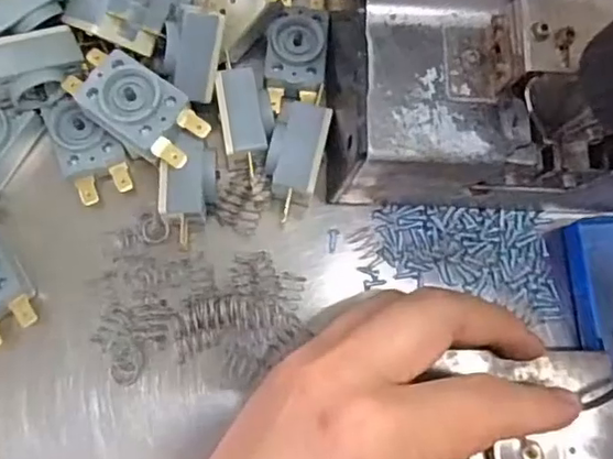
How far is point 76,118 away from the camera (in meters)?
0.25

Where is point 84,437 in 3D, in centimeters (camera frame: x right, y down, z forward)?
(-8.6, 7.9, 25.3)

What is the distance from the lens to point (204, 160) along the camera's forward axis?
250 millimetres

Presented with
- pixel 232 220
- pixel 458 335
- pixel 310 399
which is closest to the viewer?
pixel 310 399

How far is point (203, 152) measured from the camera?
24.9cm

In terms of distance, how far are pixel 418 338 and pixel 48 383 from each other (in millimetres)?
146

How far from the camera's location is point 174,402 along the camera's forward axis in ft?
0.84

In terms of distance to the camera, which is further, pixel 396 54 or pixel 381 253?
pixel 381 253

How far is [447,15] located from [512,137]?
0.150ft

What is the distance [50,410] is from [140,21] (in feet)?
0.51

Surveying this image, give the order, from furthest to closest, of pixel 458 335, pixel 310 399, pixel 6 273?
1. pixel 6 273
2. pixel 458 335
3. pixel 310 399

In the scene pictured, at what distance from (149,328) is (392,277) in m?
0.10

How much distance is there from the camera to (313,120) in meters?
0.26

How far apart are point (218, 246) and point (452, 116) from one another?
0.11 meters

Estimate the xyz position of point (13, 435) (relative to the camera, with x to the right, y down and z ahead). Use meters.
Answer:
(-0.113, 0.078, 0.251)

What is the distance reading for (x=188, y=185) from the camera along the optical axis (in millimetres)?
247

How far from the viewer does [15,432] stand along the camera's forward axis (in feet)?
0.82

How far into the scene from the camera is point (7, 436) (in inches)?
9.89

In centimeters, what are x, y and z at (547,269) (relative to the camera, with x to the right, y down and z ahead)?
(10.0, 1.5, 27.9)

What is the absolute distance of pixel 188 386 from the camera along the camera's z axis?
0.26 meters

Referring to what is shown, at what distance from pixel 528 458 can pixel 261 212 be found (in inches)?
5.15

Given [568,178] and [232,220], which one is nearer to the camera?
[568,178]

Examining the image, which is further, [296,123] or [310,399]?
[296,123]
